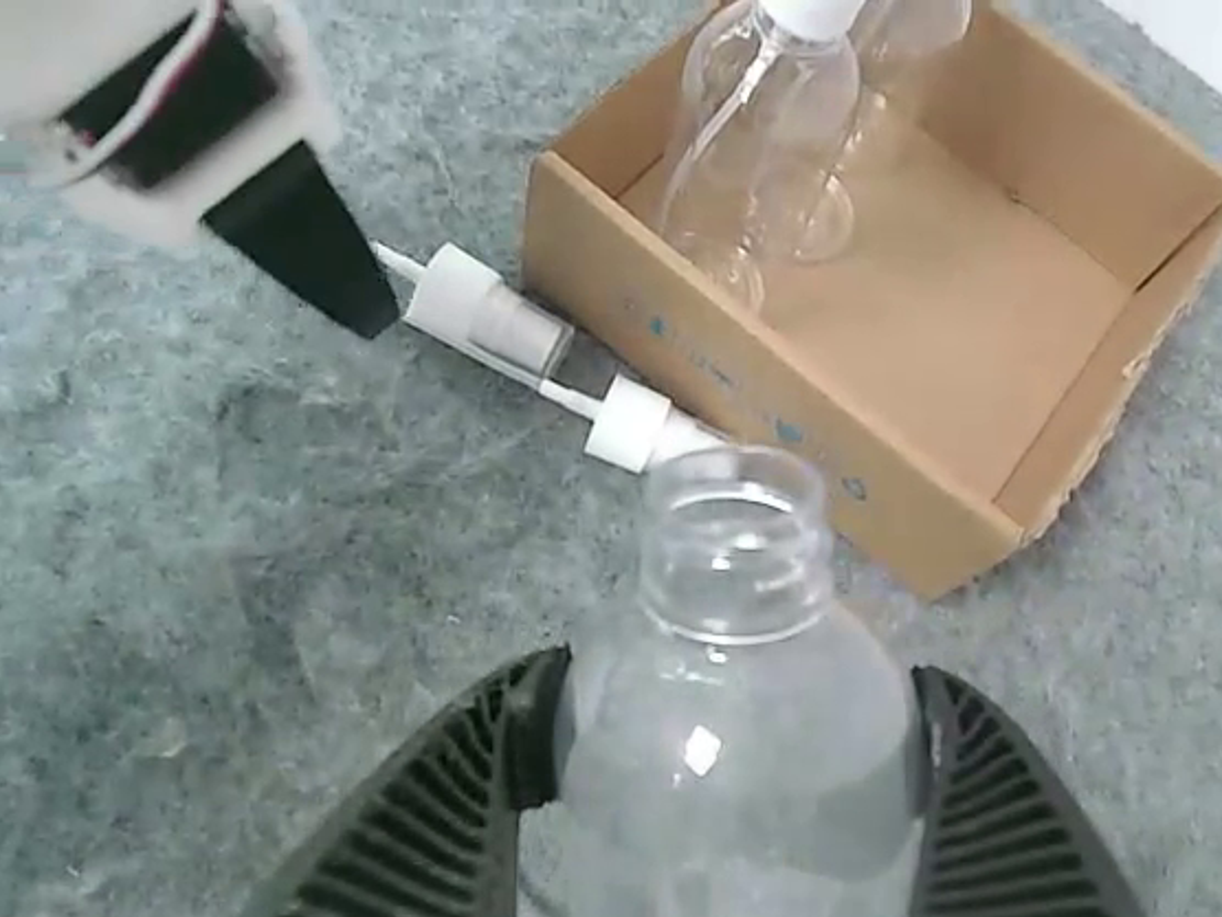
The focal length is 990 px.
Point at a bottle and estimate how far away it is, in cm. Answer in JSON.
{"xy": [741, 746], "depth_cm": 11.7}
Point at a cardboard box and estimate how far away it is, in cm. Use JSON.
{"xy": [954, 368], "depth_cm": 32.5}
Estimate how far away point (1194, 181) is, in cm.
31.5
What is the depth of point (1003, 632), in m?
0.288
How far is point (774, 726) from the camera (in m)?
0.117
